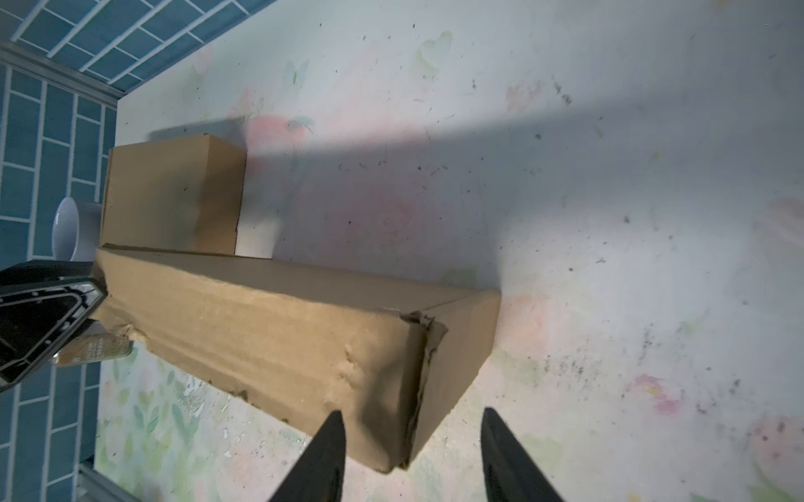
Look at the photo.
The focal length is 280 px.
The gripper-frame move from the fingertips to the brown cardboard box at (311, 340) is 3.9 cm to the left, 0.8 cm up and 2.9 cm forward.
